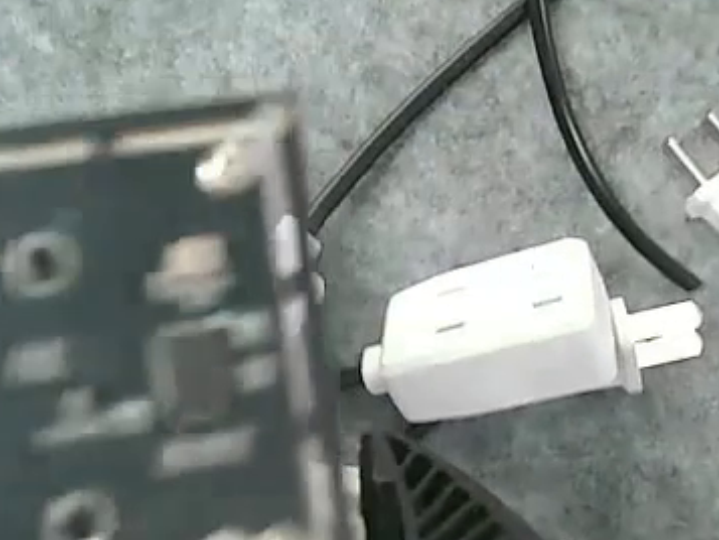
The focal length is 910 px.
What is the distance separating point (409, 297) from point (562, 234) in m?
0.055

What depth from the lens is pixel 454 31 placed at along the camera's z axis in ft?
0.839

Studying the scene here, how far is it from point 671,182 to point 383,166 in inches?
3.04

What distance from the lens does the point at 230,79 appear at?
0.254m

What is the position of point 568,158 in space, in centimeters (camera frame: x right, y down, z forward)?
(5.7, -3.0, 24.9)

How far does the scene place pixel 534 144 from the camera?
9.95 inches

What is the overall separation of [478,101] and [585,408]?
0.289ft

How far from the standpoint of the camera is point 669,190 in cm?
24.6

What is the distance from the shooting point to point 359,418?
228mm

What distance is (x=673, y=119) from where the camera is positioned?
0.822ft

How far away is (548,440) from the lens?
23.1 cm

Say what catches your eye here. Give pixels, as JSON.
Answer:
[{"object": "circuit board", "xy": [49, 408]}]

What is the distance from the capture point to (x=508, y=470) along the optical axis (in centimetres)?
23.0

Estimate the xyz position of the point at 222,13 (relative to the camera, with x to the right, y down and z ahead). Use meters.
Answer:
(-0.038, -0.072, 0.258)

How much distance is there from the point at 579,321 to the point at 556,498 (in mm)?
63
